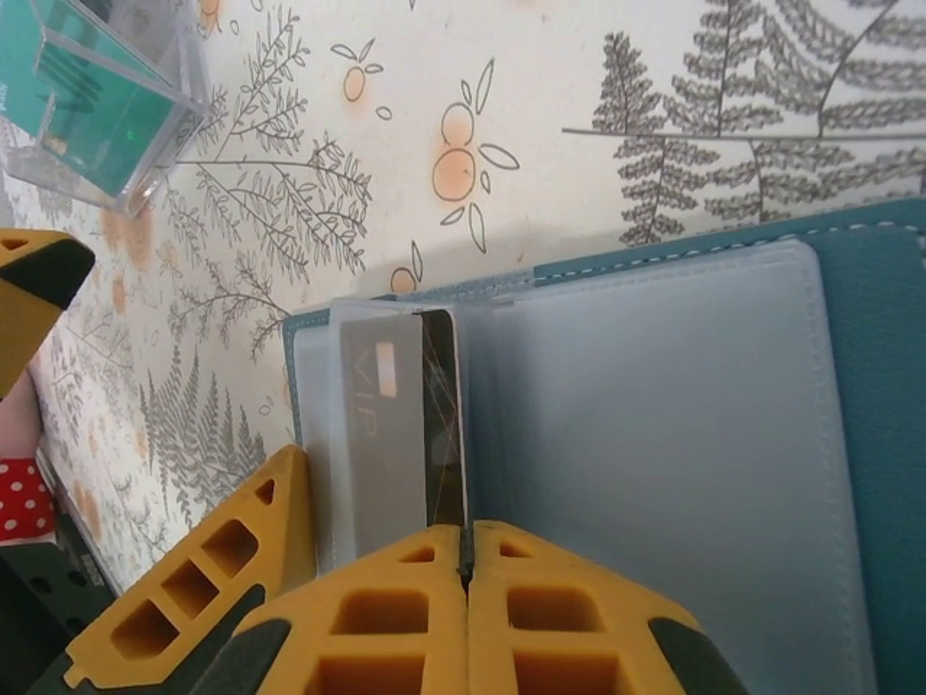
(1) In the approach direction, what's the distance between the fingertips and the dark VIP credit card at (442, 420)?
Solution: Approximately 0.019 meters.
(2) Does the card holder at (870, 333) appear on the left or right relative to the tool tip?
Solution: My answer: right.
